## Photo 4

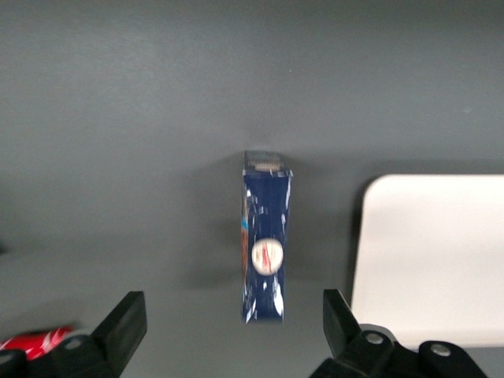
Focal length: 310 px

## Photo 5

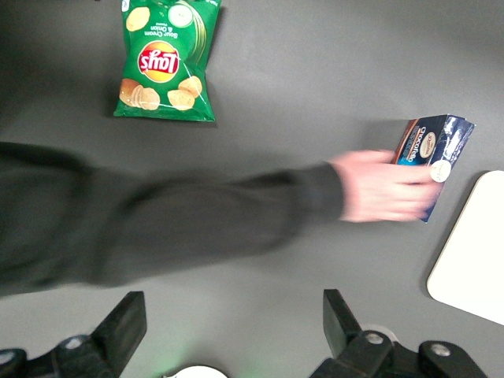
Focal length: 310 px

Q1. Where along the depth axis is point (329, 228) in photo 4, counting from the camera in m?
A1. 0.347 m

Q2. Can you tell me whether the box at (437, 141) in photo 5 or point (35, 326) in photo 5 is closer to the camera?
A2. the box at (437, 141) in photo 5

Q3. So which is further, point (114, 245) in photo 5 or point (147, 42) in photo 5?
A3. point (147, 42) in photo 5

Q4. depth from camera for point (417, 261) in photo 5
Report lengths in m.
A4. 0.549 m

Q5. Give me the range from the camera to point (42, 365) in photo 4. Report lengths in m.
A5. 0.101 m

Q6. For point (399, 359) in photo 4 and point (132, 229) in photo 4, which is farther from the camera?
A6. point (132, 229) in photo 4

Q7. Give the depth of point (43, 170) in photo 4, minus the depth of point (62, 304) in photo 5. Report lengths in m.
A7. -0.265 m

